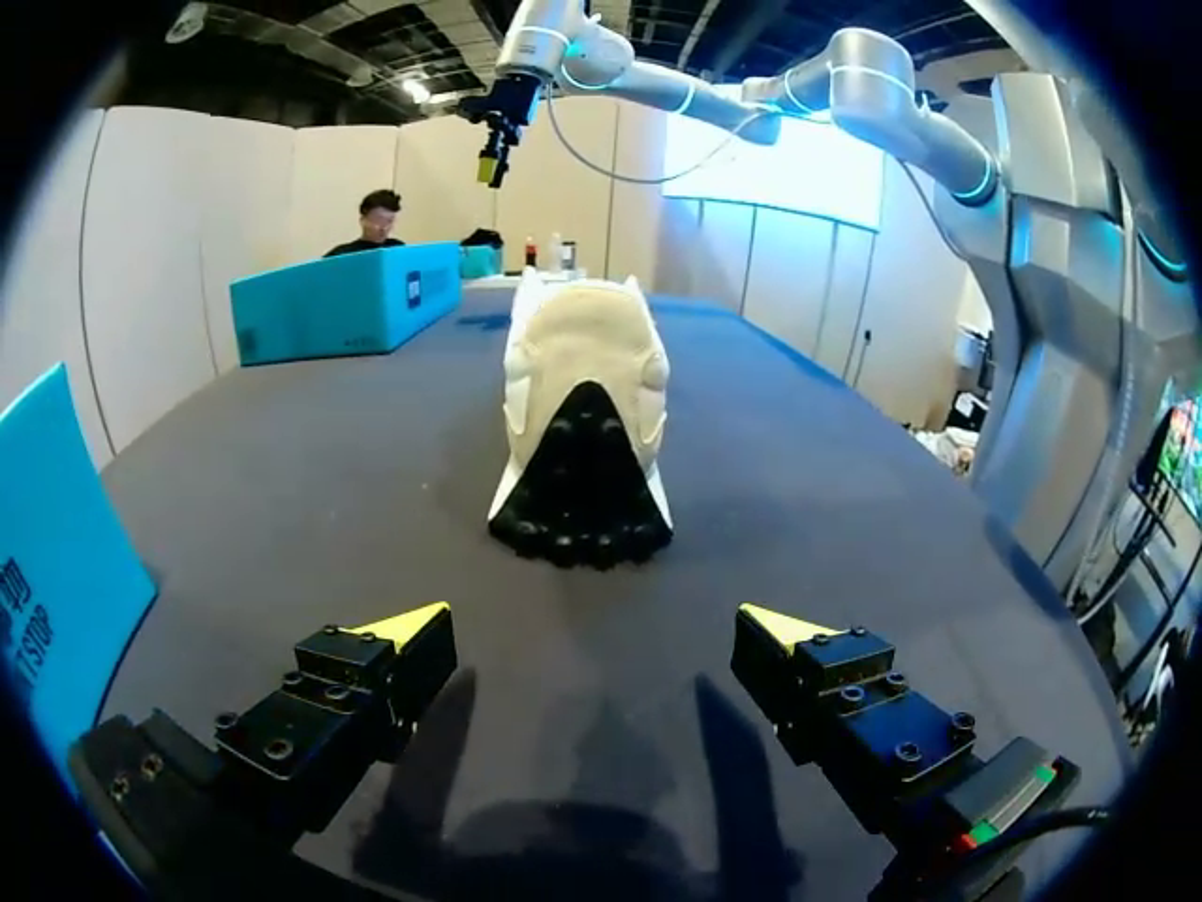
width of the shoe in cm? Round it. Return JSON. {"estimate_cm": 7}
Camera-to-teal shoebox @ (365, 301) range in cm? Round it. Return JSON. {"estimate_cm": 41}
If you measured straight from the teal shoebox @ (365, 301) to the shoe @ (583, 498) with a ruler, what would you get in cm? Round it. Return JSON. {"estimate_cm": 44}
